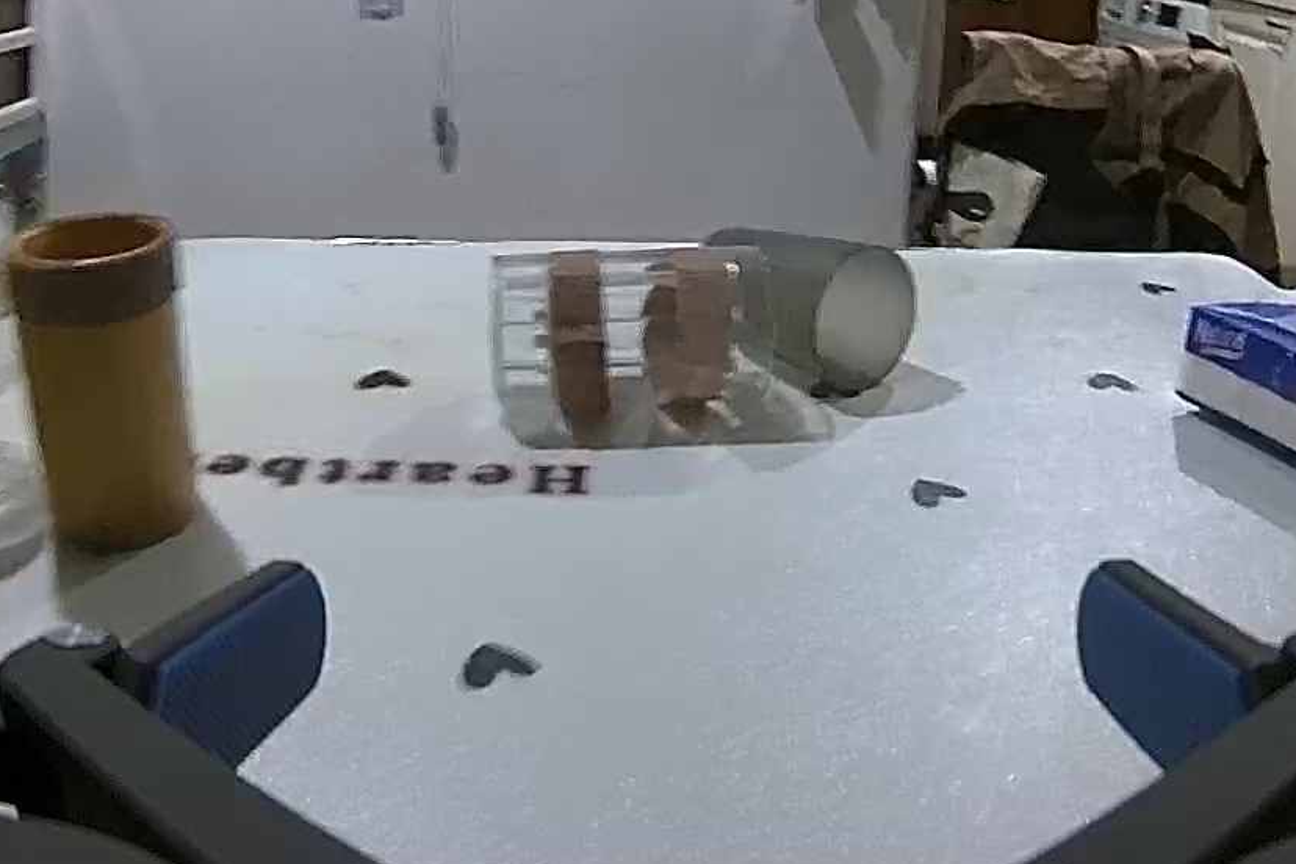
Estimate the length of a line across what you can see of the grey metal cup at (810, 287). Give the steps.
Physical size ≈ 7.3 cm
Opposite edges: (798, 381), (818, 237)
Size in the image = √((818 - 798)² + (381 - 237)²) = 145 px
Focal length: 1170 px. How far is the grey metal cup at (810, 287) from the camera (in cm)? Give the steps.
Distance = focal length · physical size / size in the image = 1170 · 7.3 / 145 = 58.9 cm
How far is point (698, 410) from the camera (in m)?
0.566
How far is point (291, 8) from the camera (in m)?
1.324
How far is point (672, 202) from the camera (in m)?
1.426
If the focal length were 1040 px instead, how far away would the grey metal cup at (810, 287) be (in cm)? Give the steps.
Distance = focal length · physical size / size in the image = 1040 · 7.3 / 145 = 52.4 cm
